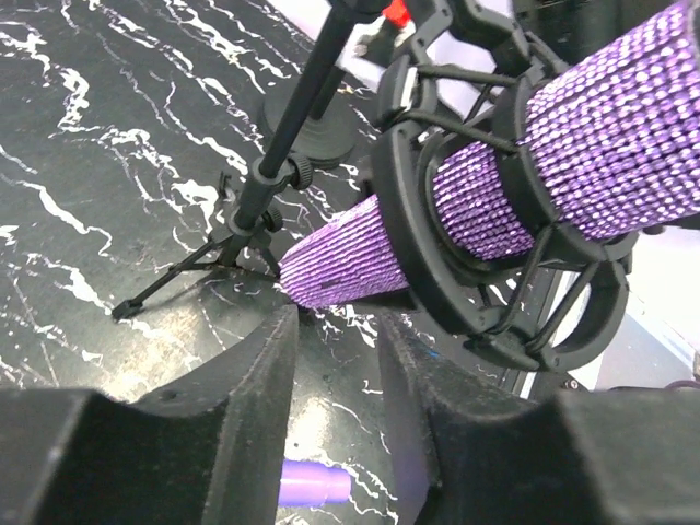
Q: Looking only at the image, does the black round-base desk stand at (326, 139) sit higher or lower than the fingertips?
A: Higher
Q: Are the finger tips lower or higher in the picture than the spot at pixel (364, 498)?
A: Higher
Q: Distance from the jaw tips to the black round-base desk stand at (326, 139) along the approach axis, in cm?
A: About 31.0 cm
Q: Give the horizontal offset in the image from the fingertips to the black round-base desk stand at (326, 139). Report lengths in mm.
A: 15 mm to the left
